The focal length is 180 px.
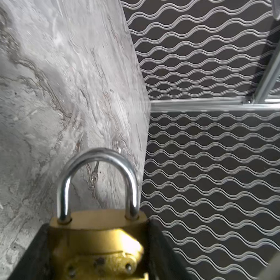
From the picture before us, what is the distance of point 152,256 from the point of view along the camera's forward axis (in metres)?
0.09

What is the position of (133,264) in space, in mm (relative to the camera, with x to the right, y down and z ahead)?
(-4, 50, 83)

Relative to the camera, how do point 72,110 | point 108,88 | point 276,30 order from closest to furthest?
point 72,110
point 108,88
point 276,30

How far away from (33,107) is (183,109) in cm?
76.4

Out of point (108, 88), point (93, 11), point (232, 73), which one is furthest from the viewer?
point (232, 73)

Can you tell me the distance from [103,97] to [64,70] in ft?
0.44

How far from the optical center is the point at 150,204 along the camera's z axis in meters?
0.75

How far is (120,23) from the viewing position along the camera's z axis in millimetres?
445

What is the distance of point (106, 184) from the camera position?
402 mm

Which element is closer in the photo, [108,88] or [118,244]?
[118,244]

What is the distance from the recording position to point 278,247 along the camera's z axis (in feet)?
2.09

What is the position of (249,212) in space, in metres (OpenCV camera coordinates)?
(0.333, 0.213, 0.684)

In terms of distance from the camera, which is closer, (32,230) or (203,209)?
(32,230)

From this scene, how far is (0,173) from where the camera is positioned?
153 millimetres

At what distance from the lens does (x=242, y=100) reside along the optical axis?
32.33 inches

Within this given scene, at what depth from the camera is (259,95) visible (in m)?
0.75

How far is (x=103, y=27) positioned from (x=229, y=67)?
0.50 m

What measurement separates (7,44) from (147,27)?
1.593 ft

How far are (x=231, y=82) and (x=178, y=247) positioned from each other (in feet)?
1.90

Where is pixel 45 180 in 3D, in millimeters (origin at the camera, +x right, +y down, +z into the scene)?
(-119, 47, 213)

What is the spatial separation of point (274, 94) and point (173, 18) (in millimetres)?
493

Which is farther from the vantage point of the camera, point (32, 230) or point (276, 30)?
point (276, 30)

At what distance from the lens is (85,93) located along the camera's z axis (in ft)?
0.98
